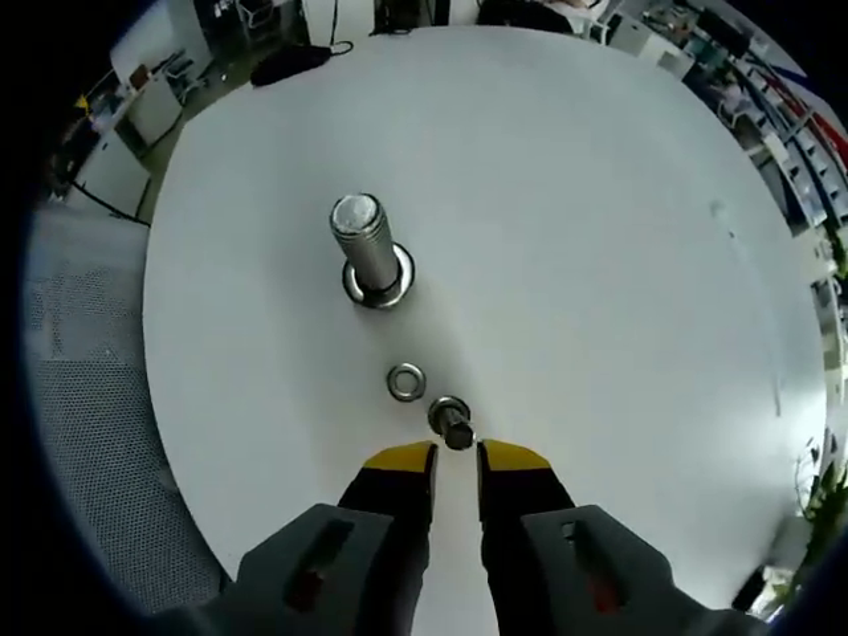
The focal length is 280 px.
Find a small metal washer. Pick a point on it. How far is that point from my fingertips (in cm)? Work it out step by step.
Where the fingertips would meet: pixel (466, 433), depth ≈ 12.8 cm
Small metal washer: pixel (402, 370), depth ≈ 13.9 cm
Forward = object depth - fingertip depth = 13.9 - 12.8 = 1.1 cm
Right of the fingertips ≈ -3.2 cm
Down from the fingertips ≈ -3.0 cm
Total distance = √(forward² + right² + down²) = √(1.1² + (-3.2)² + (-3.0)²) = 4.5 cm
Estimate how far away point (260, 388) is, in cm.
13.1
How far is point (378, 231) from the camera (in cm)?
8.9
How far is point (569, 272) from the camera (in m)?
0.158
